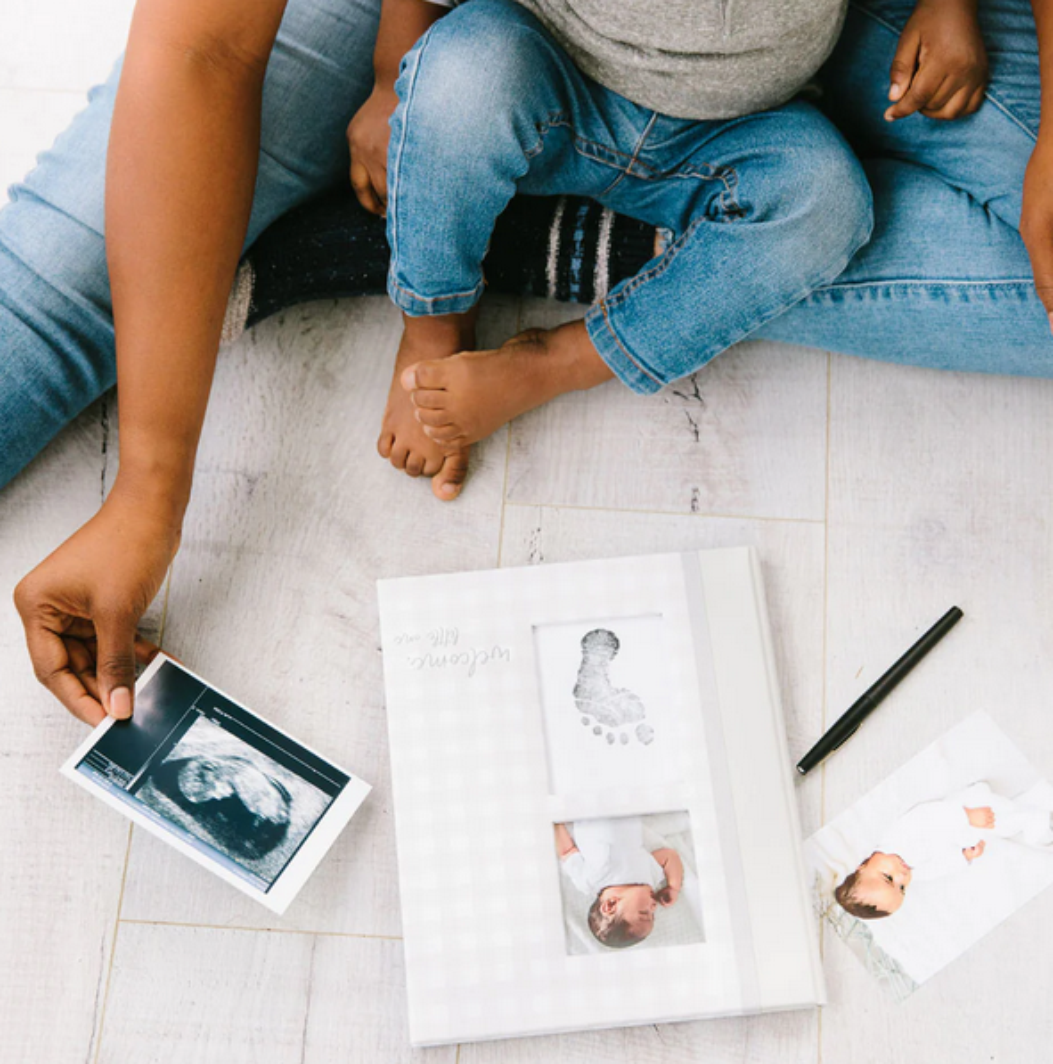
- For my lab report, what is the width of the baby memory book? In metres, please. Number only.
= 0.274
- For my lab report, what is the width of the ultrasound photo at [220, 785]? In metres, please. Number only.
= 0.091
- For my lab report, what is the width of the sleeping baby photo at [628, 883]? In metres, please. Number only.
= 0.081
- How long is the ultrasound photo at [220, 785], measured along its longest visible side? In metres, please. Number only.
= 0.149
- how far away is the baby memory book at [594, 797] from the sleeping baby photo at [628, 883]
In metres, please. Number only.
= 0.053
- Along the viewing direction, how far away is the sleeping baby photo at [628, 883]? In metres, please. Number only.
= 0.899
